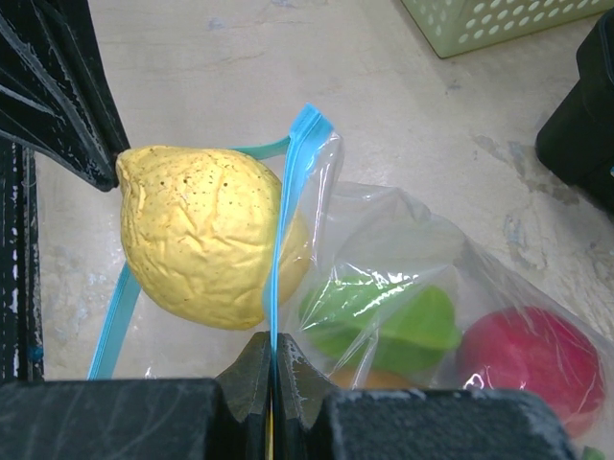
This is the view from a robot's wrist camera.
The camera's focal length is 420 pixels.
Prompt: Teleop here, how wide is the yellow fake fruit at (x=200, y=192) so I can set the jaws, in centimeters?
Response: Around 5.8 centimeters, I'd say.

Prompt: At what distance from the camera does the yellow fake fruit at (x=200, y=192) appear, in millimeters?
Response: I'd estimate 145 millimeters.

